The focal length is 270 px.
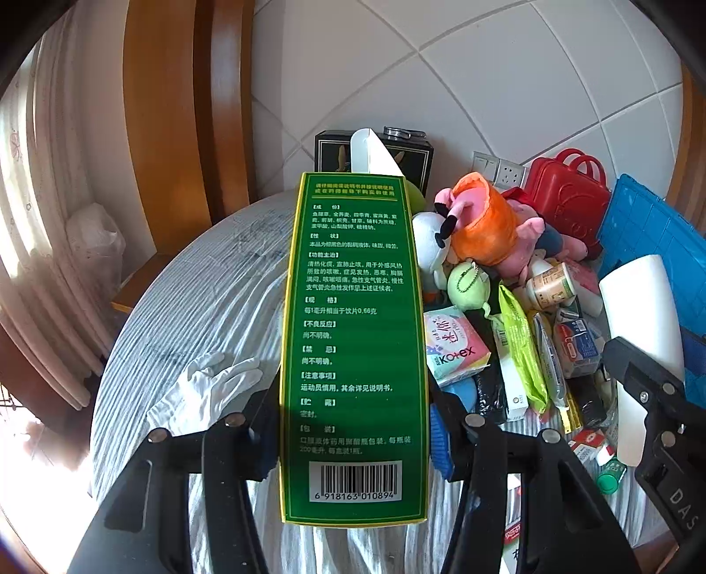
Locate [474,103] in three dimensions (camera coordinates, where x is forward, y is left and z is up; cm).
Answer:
(51.5, -31.7, 50.6)

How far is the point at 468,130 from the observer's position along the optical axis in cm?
56.8

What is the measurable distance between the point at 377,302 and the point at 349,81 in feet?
2.31

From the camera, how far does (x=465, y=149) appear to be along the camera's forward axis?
0.60 m

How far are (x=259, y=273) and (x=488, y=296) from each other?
0.35 meters

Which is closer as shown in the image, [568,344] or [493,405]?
[493,405]

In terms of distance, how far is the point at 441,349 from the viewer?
258mm

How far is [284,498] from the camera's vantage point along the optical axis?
0.07 metres

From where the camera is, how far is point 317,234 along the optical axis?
0.11m

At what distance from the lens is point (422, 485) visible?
7.5 cm

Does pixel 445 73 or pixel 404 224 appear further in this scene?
pixel 445 73

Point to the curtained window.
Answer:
(27, 186)

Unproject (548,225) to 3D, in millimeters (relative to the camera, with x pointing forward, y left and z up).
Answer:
(477, -442, 166)

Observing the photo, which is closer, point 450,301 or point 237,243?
point 450,301

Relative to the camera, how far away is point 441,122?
571mm

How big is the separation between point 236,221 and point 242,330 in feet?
1.14

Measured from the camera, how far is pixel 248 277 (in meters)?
0.43

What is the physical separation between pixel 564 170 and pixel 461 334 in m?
0.56
